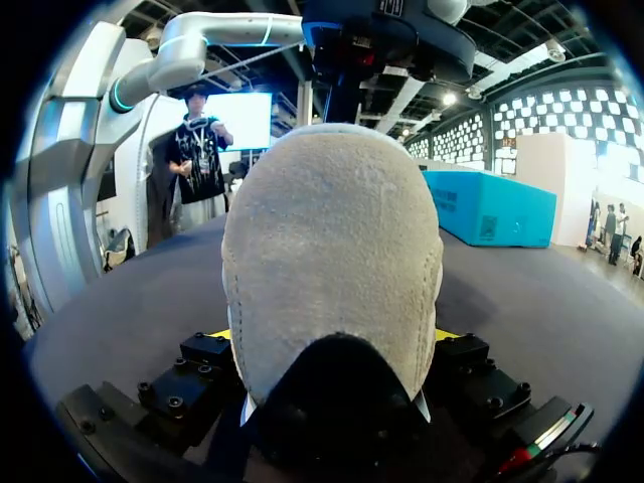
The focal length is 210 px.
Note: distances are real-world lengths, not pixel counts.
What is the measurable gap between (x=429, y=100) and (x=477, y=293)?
23.787 feet

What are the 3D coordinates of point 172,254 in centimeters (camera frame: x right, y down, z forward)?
(-28.4, 1.2, 28.8)

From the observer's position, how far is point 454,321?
6.06 inches

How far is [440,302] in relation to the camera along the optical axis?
184mm

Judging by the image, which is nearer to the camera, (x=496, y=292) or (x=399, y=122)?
(x=496, y=292)

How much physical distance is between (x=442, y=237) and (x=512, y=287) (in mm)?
208

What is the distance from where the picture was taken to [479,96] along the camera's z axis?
3563mm

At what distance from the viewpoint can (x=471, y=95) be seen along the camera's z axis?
3.706m

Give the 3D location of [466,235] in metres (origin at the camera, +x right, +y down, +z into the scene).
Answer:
(0.254, -0.022, 0.357)

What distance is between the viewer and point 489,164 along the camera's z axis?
15.471 feet

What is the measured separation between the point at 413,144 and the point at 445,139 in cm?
120.8

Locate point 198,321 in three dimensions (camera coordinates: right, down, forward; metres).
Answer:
(-0.118, 0.064, 0.146)

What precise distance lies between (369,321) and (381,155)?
0.156 ft

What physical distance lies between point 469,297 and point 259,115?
2.278 meters

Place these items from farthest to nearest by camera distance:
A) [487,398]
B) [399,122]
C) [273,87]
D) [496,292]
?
[399,122] → [273,87] → [496,292] → [487,398]

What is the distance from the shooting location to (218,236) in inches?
14.99

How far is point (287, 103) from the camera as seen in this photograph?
4.939 meters

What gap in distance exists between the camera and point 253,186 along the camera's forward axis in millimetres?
59

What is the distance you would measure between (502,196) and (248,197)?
1.426 ft

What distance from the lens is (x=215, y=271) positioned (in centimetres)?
24.0

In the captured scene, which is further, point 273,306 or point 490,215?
point 490,215

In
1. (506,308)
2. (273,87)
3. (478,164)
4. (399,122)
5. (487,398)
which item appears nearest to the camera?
(487,398)
